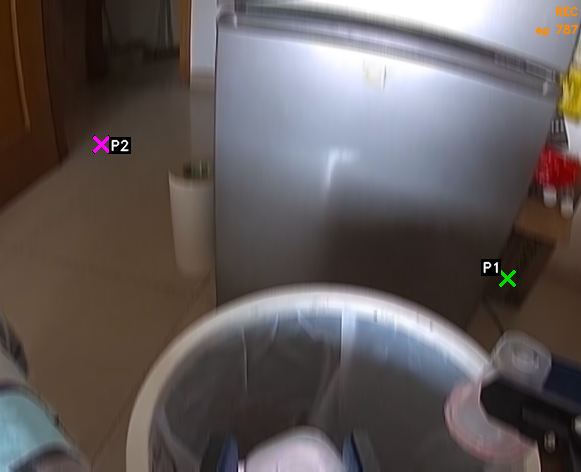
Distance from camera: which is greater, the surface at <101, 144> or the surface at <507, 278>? The surface at <101, 144>, it's more distant.
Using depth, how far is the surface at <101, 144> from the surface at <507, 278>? Roughly 157.4 cm in a straight line.
